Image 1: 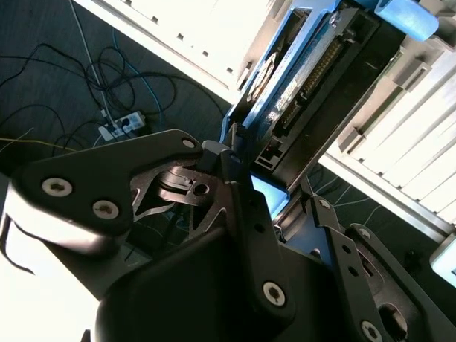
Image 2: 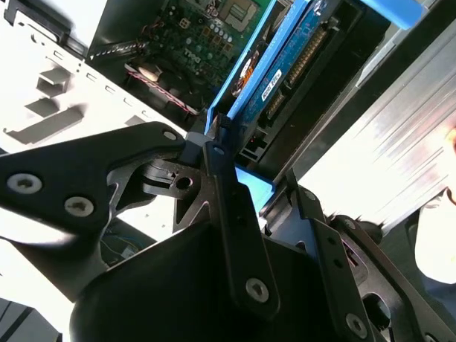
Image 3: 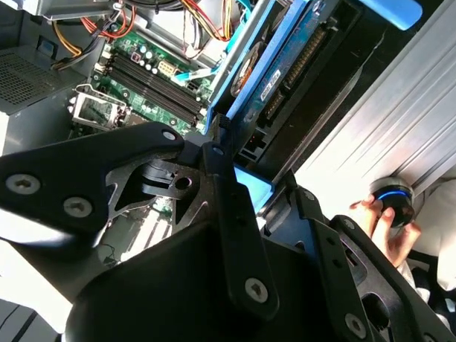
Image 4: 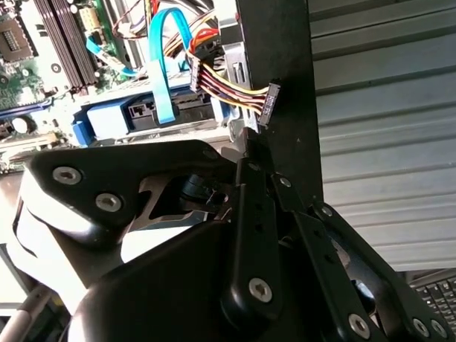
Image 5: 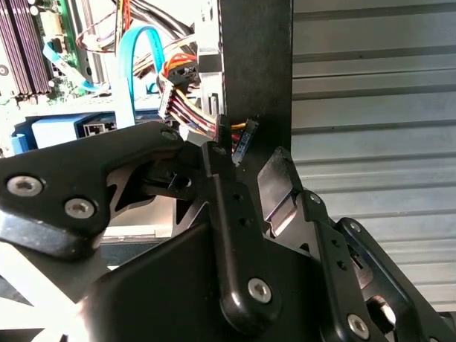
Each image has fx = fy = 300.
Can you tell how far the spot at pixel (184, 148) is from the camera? 11.9 cm
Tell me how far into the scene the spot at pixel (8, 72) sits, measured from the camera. 30.4 cm
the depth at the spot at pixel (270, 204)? 13.8 cm
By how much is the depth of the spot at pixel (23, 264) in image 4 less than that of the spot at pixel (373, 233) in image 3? 34.6 cm
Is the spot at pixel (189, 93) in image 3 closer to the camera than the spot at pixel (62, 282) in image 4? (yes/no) no
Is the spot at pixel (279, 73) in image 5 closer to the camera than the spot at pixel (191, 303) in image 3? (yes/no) no
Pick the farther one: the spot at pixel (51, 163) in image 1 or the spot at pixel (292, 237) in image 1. the spot at pixel (292, 237) in image 1
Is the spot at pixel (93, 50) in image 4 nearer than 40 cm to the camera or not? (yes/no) yes
